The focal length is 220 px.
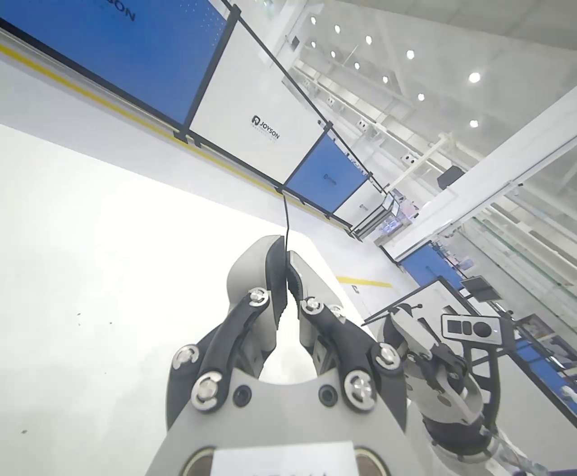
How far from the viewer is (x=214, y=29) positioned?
1481 millimetres

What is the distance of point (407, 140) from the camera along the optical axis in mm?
4889

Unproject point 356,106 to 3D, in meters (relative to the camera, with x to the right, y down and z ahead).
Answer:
(1.909, -3.920, 5.415)

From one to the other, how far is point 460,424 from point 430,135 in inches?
245.41

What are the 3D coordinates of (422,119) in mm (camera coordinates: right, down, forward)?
(3145, -3057, 4630)

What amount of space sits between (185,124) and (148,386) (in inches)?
91.96

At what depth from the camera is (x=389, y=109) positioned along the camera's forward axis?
514.7 cm

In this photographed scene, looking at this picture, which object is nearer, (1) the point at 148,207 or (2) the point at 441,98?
(1) the point at 148,207

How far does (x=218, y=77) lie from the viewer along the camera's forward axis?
1692 millimetres

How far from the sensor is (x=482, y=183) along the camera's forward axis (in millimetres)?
2908

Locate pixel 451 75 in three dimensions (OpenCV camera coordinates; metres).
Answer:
(2.865, -3.062, 3.407)

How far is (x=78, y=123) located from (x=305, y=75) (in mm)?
5923

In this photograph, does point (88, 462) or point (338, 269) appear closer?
point (88, 462)

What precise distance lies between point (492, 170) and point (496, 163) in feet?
0.33

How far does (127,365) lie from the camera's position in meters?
0.21

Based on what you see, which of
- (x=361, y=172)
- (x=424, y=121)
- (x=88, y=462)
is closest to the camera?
(x=88, y=462)

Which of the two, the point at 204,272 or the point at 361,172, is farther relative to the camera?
the point at 361,172

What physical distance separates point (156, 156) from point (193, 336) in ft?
5.80

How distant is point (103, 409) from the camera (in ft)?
0.57

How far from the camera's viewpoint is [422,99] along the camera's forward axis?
427.4 cm

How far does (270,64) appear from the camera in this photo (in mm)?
1704

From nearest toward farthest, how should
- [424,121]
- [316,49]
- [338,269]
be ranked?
[338,269], [424,121], [316,49]

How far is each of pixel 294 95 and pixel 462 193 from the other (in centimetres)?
294.3
